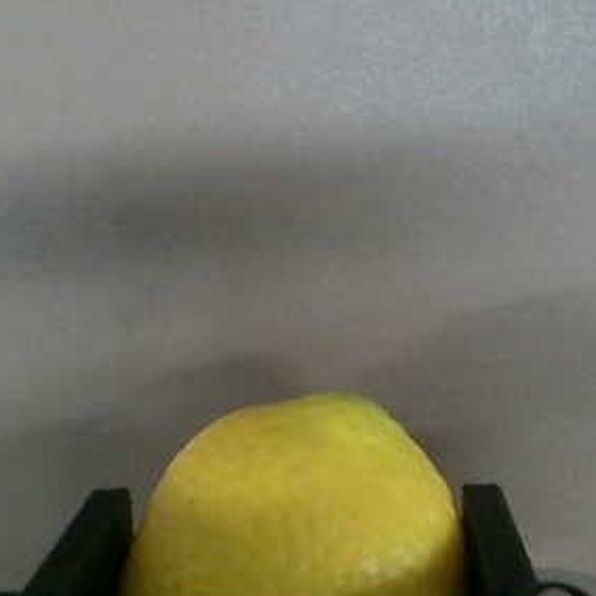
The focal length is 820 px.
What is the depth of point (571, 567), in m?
0.210
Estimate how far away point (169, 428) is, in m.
0.205
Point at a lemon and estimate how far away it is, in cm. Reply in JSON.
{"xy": [295, 575], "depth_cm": 12.0}
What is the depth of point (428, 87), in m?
0.194
